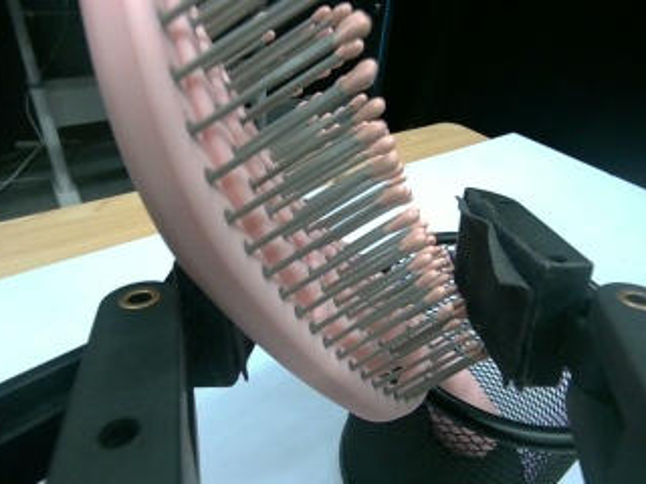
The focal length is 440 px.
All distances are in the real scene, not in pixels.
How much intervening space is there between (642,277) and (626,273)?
0.040 ft

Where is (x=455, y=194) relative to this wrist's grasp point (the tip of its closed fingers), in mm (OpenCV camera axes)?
(112, -46, 297)

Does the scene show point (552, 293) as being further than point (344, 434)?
No

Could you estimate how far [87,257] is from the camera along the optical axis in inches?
11.67

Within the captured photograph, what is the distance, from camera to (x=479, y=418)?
11.0 centimetres

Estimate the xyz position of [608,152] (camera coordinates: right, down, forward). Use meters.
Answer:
(0.704, -0.221, 1.057)

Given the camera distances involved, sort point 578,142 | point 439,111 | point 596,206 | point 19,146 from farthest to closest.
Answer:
point 19,146 > point 439,111 > point 578,142 > point 596,206

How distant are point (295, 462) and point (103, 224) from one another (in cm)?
24.3

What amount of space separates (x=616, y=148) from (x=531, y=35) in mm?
372

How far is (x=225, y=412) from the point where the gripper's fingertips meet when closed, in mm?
142

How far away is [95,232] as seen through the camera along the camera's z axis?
0.331 metres

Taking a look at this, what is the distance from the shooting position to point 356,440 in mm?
185

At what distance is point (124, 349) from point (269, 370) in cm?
17.8

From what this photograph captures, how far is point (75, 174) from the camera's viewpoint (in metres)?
1.649

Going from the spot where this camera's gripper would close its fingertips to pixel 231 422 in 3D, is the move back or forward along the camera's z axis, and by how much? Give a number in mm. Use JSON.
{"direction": "forward", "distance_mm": 97}

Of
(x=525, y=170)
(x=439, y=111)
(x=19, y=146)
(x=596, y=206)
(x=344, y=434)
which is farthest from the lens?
(x=19, y=146)

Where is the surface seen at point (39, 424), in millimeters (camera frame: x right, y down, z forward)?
(-42, 27, 65)

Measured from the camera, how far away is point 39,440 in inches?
2.58

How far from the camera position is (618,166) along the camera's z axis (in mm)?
1046

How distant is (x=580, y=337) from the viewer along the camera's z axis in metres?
0.074

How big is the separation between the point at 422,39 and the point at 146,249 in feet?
4.137

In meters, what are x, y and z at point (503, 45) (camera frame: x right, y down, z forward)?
(0.505, -0.551, 1.209)

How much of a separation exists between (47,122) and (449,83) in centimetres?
124.5

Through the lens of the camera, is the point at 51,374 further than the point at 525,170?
No

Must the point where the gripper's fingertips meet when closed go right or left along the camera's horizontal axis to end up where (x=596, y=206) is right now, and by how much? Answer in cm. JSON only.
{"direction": "right", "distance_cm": 24.9}

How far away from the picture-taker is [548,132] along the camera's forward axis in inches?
46.06

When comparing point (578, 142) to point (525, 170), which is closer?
point (525, 170)
